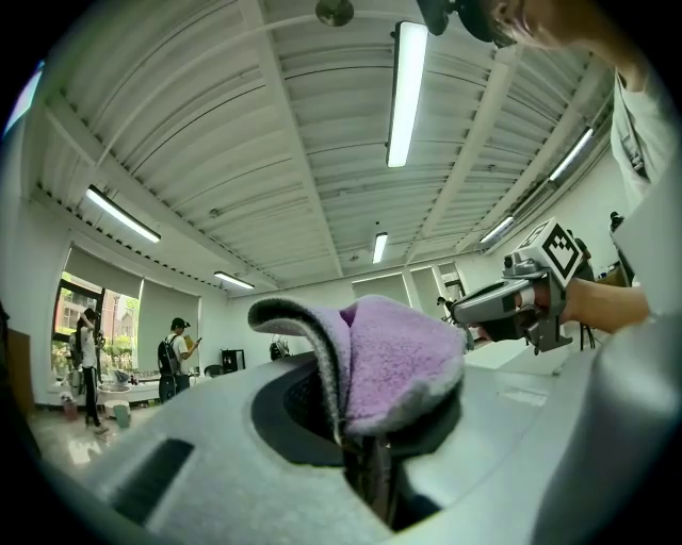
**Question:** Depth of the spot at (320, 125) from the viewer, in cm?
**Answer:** 118.2

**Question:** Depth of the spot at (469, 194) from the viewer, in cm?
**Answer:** 231.6

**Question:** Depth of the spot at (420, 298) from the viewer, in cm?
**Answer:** 439.1

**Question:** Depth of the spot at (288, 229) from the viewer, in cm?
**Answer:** 250.1

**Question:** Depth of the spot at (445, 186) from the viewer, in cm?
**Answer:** 205.2

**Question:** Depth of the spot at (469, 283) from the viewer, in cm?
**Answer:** 420.3

